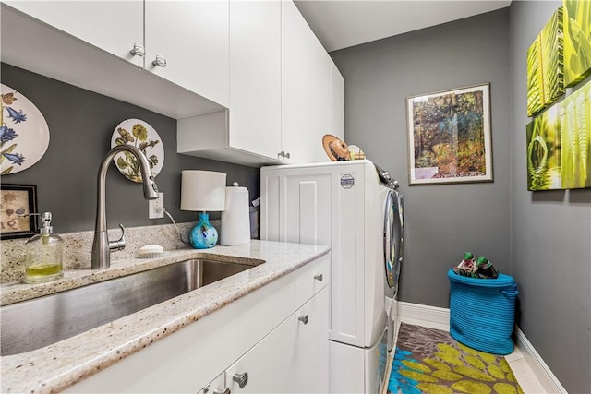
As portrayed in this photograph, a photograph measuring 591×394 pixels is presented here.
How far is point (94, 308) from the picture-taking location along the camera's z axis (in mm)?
867

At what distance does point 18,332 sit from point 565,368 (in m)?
2.39

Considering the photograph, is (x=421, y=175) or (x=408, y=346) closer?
(x=408, y=346)

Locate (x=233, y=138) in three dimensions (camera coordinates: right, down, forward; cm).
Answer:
(-28, -26, 122)

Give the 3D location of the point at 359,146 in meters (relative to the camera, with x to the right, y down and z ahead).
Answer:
(0.70, -0.56, 2.93)

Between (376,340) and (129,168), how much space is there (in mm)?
1532

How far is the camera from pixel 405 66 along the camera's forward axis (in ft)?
9.05

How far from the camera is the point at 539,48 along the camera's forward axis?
1714mm

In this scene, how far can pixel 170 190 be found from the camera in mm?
1348

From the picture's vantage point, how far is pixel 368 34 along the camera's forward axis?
2.76 m

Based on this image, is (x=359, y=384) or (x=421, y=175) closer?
(x=359, y=384)

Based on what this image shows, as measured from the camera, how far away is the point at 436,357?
6.59ft

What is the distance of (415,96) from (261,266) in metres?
2.50

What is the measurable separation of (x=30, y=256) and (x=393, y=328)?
89.0 inches

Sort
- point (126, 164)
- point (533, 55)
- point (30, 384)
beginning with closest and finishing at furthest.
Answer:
point (30, 384) < point (126, 164) < point (533, 55)

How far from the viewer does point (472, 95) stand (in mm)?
2494

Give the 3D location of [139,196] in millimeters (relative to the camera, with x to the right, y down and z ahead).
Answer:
(-694, -4, 1194)

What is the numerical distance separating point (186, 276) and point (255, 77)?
1.02 m

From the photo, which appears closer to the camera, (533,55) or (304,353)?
(304,353)

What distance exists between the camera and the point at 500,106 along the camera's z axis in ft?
7.89

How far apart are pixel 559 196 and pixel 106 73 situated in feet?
7.49

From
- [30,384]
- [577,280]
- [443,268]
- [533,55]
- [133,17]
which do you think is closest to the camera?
[30,384]

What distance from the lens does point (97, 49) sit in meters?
0.73
